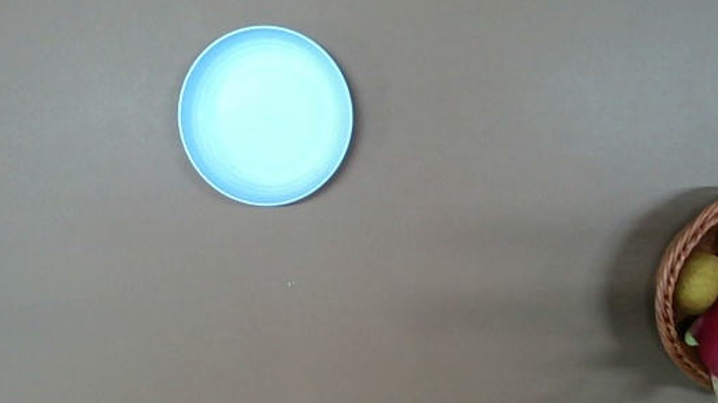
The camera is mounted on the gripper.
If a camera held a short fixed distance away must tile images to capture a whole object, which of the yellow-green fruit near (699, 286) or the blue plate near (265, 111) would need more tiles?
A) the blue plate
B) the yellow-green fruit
A) the blue plate
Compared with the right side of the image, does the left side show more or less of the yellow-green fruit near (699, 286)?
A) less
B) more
A) less
